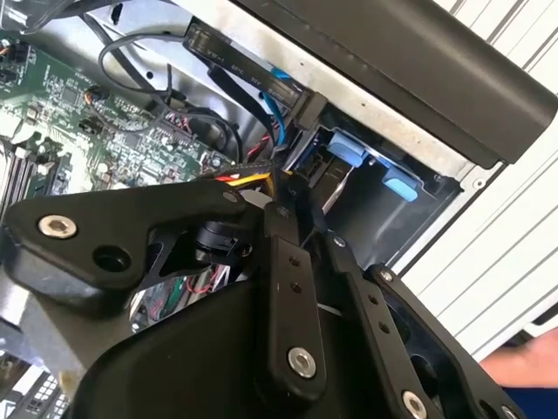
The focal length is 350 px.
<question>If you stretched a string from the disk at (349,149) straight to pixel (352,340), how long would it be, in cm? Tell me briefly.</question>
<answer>The direct distance between the disk at (349,149) and pixel (352,340) works out to 9.1 centimeters.</answer>
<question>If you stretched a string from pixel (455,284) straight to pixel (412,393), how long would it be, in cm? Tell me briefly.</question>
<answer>The direct distance between pixel (455,284) and pixel (412,393) works out to 35.9 centimeters.</answer>
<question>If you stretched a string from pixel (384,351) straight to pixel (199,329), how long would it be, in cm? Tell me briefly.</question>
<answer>The direct distance between pixel (384,351) and pixel (199,329) works out to 4.0 centimeters.</answer>
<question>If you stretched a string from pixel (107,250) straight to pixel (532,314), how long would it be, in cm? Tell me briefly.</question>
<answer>The direct distance between pixel (107,250) and pixel (532,314) works out to 47.8 centimeters.</answer>
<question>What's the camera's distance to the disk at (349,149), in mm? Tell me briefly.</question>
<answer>The distance from the camera to the disk at (349,149) is 151 millimeters.</answer>
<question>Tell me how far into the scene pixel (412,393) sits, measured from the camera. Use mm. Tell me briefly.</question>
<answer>The z-distance from the camera to pixel (412,393) is 67 millimeters.</answer>
